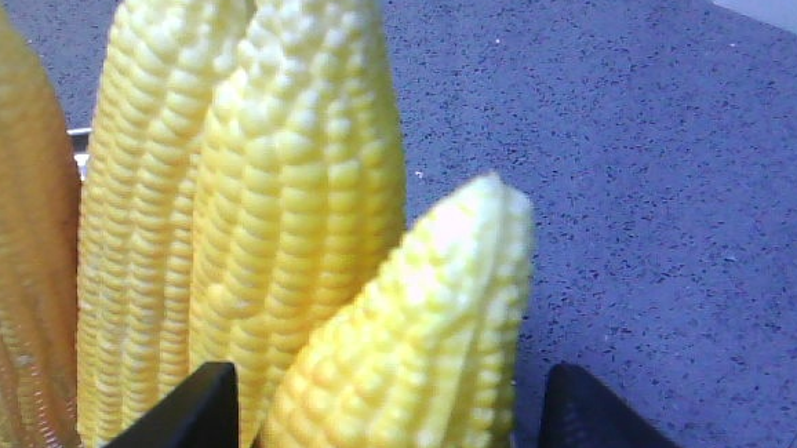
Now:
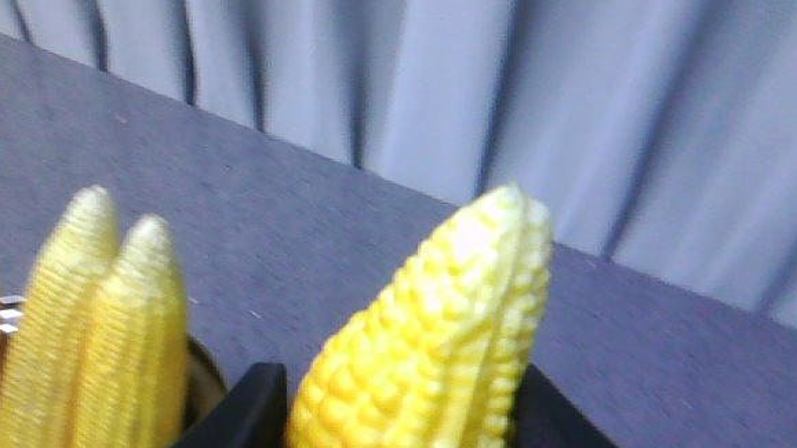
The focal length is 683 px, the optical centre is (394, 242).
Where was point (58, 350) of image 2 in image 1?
[154, 234]
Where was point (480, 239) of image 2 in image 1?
moved
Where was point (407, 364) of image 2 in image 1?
moved
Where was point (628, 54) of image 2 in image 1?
out of view
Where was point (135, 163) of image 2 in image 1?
out of view
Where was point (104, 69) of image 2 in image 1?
out of view
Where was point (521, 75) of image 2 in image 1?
out of view
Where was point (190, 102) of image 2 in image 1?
out of view
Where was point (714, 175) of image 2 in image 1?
out of view
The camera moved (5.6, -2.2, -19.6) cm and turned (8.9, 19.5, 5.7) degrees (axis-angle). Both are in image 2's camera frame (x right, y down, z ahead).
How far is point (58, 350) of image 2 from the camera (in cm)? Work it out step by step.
In image 1: (154, 234)
Lens distortion: small
Without the rotation = (154, 234) rotated by (-8.9, -19.5, -5.7) degrees = (-156, 395)
Parallax in x = -156 - 58 = -214 px
Pixels from centre = -156 - 394 = -550 px
Depth = (focal length * move right - pixels from centre * move ahead) / parallax = (683 * 5.6 - (-550) * (-19.6)) / (-214) = (3824.8 - 10780) / (-214) = -6955.2 / (-214) = 32.5 cm
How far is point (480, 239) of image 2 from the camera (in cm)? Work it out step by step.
In image 1: it moved, so can't triangulate
Estimated depth ≈ 9.4 cm
